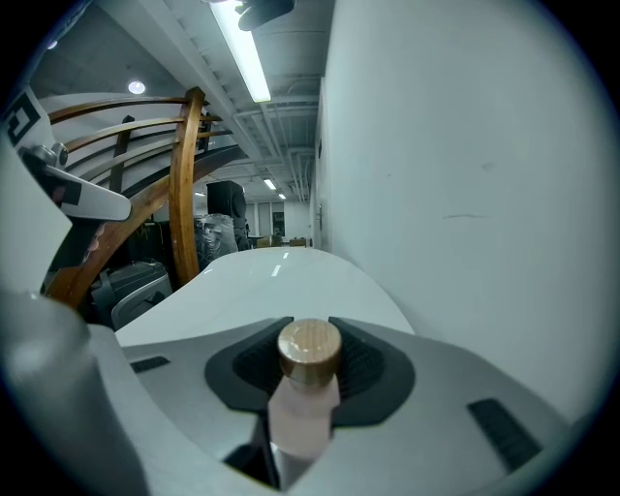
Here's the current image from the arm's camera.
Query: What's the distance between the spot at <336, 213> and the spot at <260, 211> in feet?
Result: About 12.8 feet
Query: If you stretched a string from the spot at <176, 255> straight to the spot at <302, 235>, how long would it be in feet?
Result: About 11.8 feet
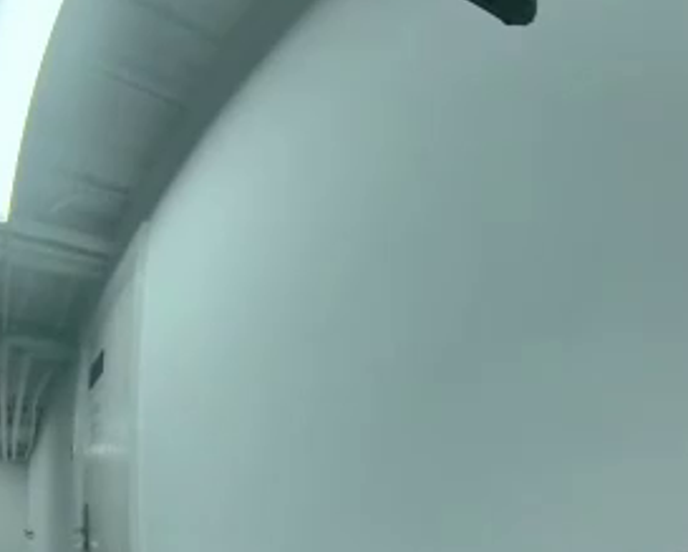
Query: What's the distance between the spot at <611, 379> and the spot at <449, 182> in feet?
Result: About 0.9 feet
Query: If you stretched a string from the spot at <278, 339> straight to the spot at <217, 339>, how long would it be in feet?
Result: About 0.6 feet
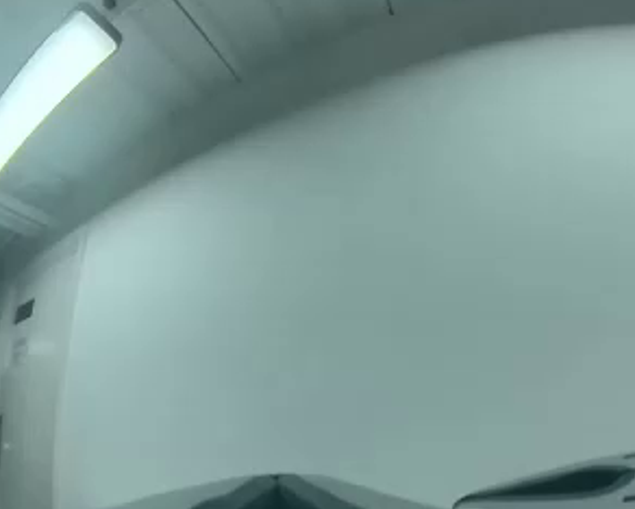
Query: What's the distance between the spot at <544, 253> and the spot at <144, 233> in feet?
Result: About 4.1 feet
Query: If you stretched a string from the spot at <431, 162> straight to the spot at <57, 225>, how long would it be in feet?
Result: About 6.3 feet
